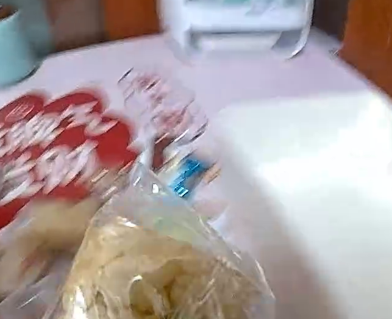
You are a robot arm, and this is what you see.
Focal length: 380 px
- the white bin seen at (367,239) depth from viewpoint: 38.0 centimeters
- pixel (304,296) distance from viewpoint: 31.9 centimeters
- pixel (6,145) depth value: 47.1 centimeters
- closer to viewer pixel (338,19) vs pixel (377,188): Pixel (377,188)
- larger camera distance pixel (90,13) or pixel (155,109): Pixel (90,13)
